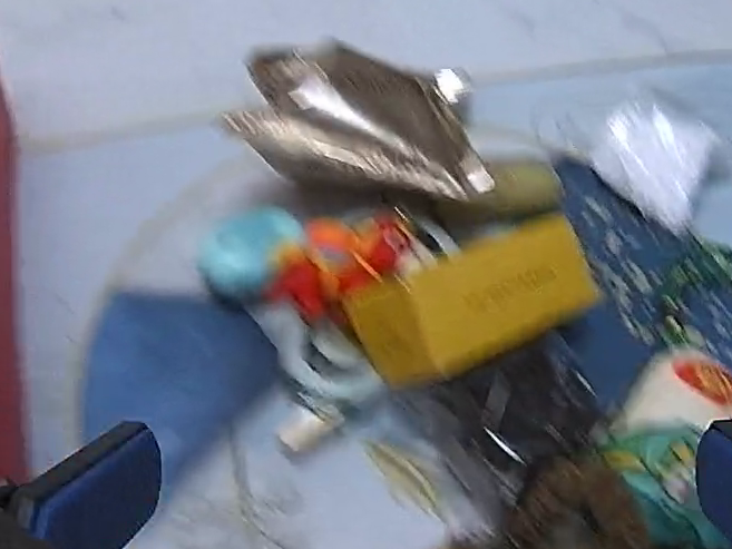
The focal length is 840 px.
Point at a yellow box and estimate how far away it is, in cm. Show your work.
Position in the image: (441, 320)
Edges: (453, 255), (493, 355)
Apparent span = sqrt((493 - 453)^2 + (355 - 255)^2) = 108 px
Actual span: about 3.1 cm
Distance from the camera = focal length * actual span / apparent span = 840 * 3.1 / 108 = 24.1 cm
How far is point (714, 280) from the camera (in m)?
0.31
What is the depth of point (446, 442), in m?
0.25
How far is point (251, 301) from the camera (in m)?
0.28
